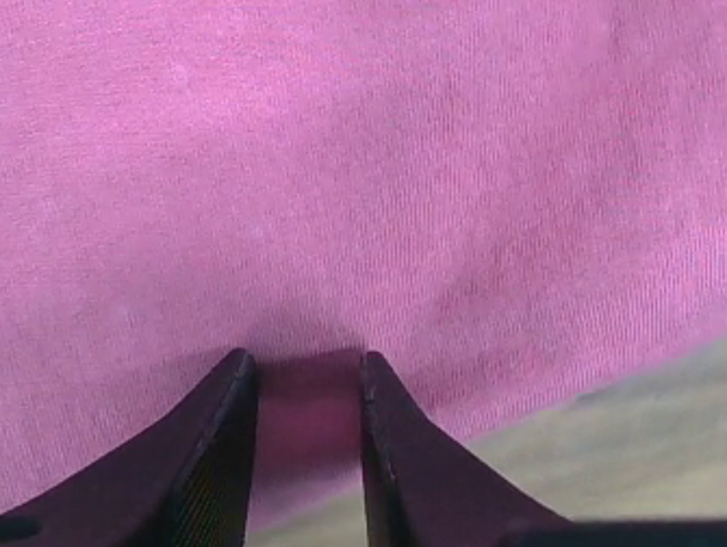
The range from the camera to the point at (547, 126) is 14.1 centimetres.
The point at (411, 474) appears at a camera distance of 9.1 centimetres.
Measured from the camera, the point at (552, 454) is 17.3 centimetres away.
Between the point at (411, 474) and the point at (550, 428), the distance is 8.6 centimetres.
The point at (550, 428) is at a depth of 17.0 centimetres.
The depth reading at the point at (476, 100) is 13.8 centimetres.
